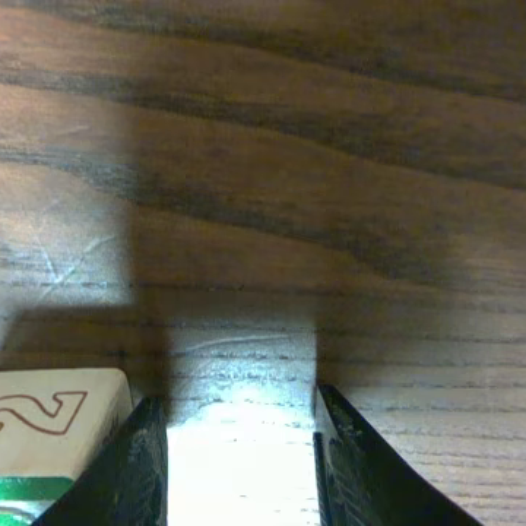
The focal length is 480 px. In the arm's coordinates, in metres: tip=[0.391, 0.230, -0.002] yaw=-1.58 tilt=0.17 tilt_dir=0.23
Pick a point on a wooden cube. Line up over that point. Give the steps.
Wooden cube: pixel (9, 452)
Spot straight below the gripper: (227, 420)
Error right in the image ≈ -0.033 m
Error up in the image ≈ 0.010 m (as if seen from straight overhead; perspective puts the point's pixel below the landing spot)
Image right, in the arm's axes = (cos(yaw), sin(yaw)) = (cos(-1.58), sin(-1.58)) = (-0.009, -1.000)
Image up, in the arm's axes = (-sin(yaw), cos(yaw)) = (1.000, -0.009)
Move = error right · image right + error up · image up = -0.033 · (-0.009, -1.000) + 0.010 · (1.000, -0.009) = (0.010, 0.033) m
Target = tip + move = (0.391, 0.230) + (0.010, 0.033) = (0.401, 0.263) m
Distance to move = √(0.010² + 0.033²) = 0.034 m
Lined up to begin with (within 0.02 m)? 0.034 ≥ 0.02, so no
